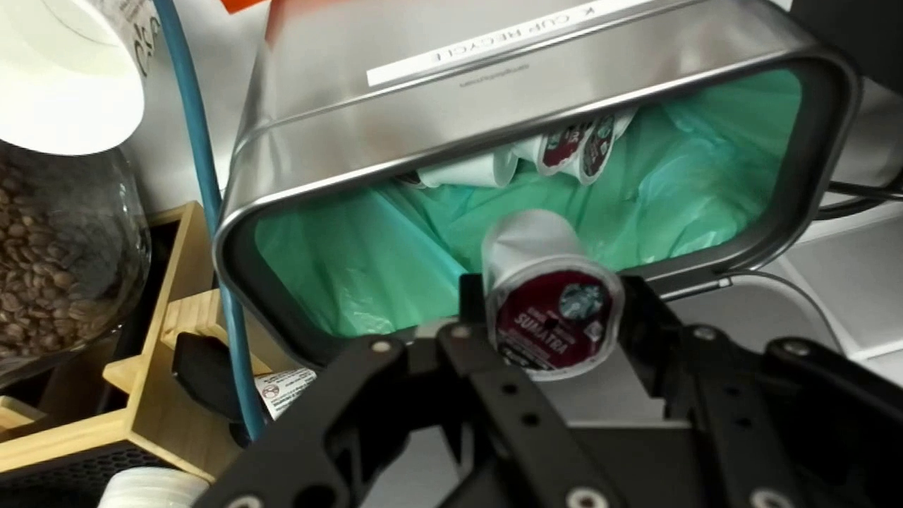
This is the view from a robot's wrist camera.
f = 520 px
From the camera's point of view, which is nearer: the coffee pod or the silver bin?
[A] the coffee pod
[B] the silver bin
[A] the coffee pod

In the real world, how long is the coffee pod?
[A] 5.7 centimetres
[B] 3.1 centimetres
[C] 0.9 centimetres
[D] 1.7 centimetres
[A] 5.7 centimetres

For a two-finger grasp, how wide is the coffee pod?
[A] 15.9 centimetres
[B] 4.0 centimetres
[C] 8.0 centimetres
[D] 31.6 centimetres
[B] 4.0 centimetres

